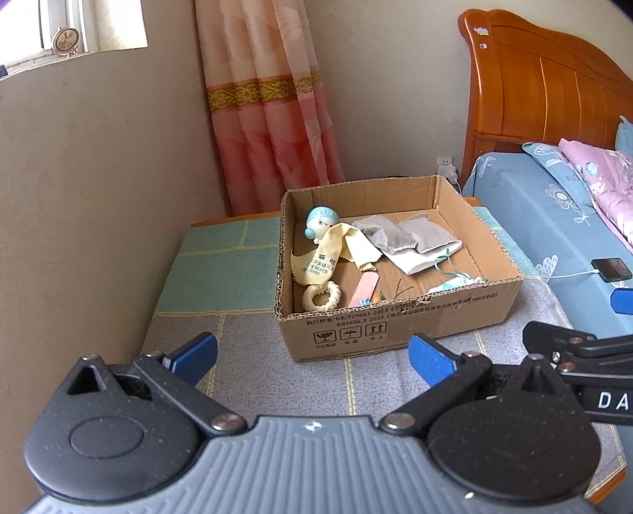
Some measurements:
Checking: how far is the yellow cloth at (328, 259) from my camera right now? 351 mm
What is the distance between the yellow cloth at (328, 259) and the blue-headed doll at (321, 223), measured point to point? 65 mm
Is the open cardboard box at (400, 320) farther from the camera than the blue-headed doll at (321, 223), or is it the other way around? the blue-headed doll
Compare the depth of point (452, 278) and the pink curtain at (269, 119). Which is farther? the pink curtain at (269, 119)
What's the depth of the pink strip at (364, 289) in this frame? 340 mm
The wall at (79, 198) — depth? 247 mm
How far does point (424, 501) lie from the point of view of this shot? 36 mm
